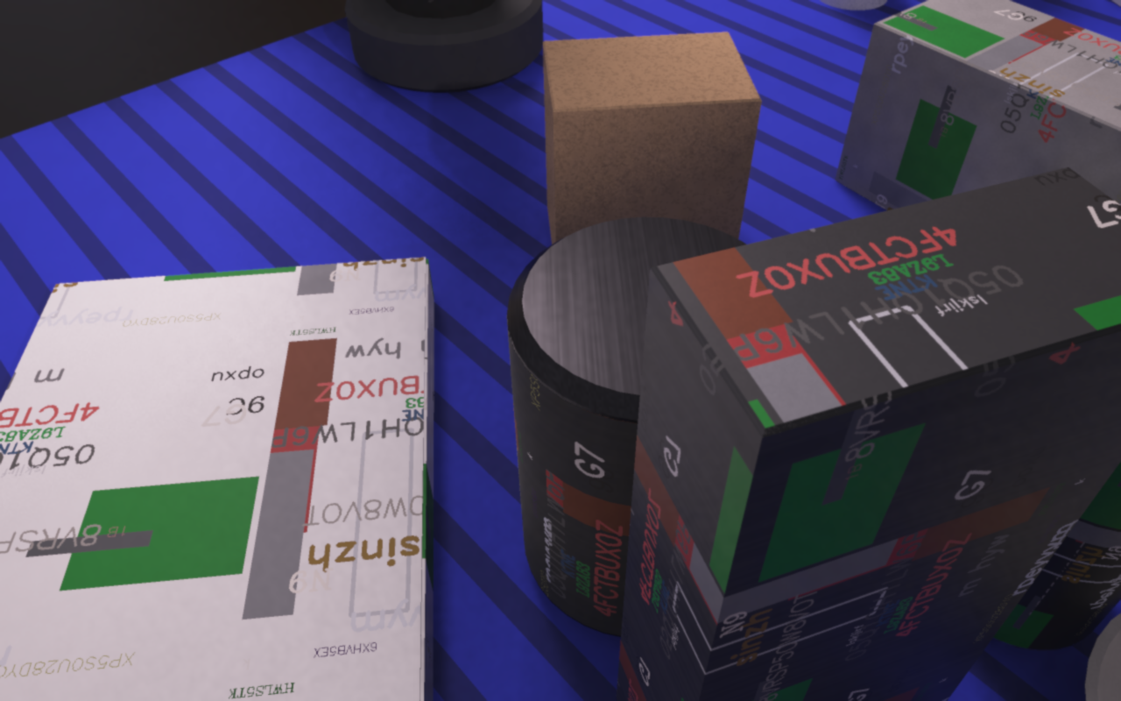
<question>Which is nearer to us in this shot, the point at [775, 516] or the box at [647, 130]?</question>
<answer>The point at [775, 516].</answer>
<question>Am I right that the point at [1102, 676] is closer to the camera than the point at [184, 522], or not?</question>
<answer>Yep.</answer>
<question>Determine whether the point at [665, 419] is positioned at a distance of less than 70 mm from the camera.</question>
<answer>Nope.</answer>
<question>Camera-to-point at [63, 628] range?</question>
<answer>Roughly 250 mm.</answer>
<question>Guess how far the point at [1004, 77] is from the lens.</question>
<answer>Roughly 346 mm.</answer>
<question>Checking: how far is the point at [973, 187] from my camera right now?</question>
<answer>Roughly 378 mm.</answer>
